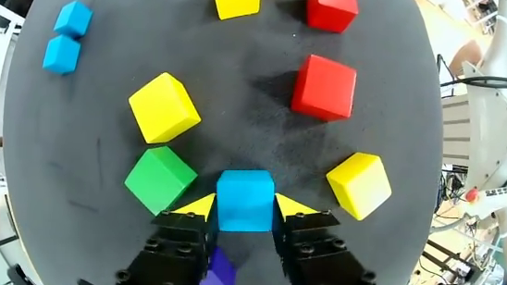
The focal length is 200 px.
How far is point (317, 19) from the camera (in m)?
0.119
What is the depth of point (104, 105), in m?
0.132
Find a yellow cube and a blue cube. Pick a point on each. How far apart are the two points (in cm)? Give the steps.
Yellow cube: at (164, 106), depth: about 9.9 cm
Blue cube: at (245, 200), depth: about 9.5 cm
Offset in the image plane: about 6.6 cm
Depth offset = 9.9 - 9.5 = 0.4 cm
Distance = sqrt(offset in the image plane^2 + depth offset^2) = sqrt(6.6^2 + 0.4^2) = 6.6 cm
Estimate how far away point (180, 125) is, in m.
0.106
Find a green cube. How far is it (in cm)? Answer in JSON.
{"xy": [159, 179], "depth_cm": 9.8}
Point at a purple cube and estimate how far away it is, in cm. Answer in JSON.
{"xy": [214, 276], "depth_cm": 9.3}
